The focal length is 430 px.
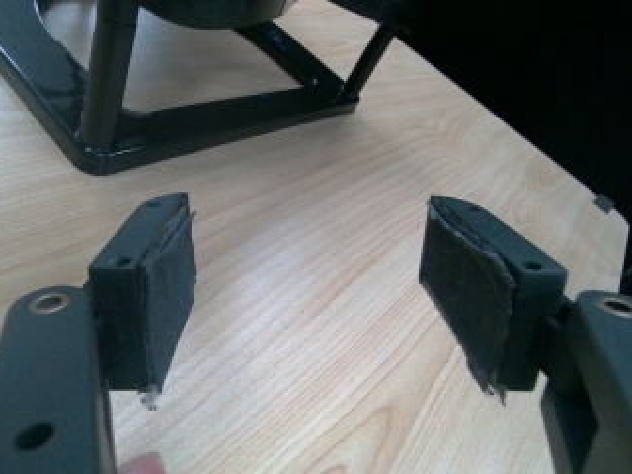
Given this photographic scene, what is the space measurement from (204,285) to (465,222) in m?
0.134

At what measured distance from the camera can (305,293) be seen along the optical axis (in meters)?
0.224

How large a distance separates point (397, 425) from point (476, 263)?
136mm

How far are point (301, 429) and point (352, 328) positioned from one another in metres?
0.064

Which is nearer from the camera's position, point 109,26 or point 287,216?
point 109,26

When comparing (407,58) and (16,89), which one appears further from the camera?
(407,58)

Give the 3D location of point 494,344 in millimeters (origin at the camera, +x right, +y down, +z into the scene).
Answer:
(34, 21, 86)

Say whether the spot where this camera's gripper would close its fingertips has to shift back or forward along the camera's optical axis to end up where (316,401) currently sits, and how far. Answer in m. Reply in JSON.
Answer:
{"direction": "forward", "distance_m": 0.079}

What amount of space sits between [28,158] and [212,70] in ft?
0.568

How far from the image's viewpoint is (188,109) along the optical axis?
0.861ft

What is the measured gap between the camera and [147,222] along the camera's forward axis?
3.58 inches

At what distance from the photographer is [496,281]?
0.275ft

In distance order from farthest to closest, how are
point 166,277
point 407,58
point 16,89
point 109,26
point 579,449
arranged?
point 407,58 > point 16,89 > point 109,26 > point 166,277 > point 579,449

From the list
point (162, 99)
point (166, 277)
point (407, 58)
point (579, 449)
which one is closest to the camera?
point (579, 449)

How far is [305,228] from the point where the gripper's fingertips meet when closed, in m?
0.151

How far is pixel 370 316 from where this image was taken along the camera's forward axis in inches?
9.31

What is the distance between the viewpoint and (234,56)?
360 mm

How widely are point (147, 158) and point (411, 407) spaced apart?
0.613ft

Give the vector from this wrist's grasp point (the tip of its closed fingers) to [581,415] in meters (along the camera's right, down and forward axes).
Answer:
(0.046, 0.033, -0.037)

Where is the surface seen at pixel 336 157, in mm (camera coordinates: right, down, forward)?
(15, -61, 332)

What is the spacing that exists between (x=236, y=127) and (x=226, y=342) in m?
0.151

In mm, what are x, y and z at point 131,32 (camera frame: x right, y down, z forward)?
(-76, -84, 169)

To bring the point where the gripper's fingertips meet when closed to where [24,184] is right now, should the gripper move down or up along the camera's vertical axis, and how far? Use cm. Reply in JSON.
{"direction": "up", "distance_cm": 1.9}

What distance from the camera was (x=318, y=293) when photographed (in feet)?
0.751

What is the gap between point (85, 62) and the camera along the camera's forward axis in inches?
10.28

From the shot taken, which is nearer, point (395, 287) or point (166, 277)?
point (166, 277)

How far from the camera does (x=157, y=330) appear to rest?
8.2 centimetres
